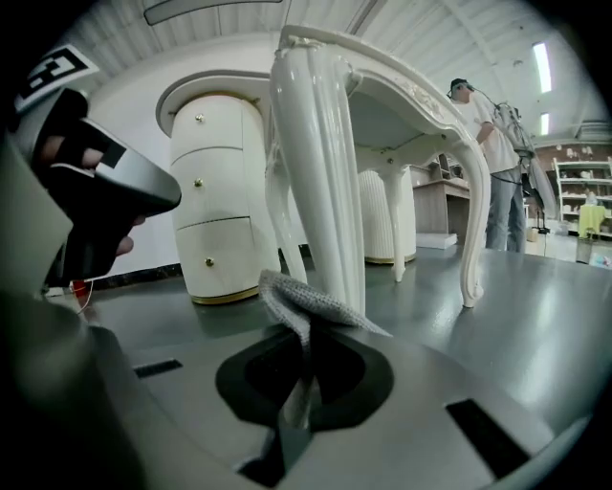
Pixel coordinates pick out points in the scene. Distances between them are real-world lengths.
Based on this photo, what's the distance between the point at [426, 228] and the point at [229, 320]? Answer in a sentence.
The point at [229, 320] lies at a distance from the point at [426, 228] of about 134.9 centimetres.
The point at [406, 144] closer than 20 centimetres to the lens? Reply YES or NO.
NO
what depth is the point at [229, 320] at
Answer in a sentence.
The camera is separated from the point at [229, 320] by 31.6 centimetres.
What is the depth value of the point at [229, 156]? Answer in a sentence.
Seen from the camera, the point at [229, 156] lies at a depth of 36.4 centimetres.
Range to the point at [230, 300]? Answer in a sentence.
In camera coordinates, the point at [230, 300] has a depth of 40.2 centimetres.
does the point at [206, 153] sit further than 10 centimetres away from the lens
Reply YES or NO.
YES
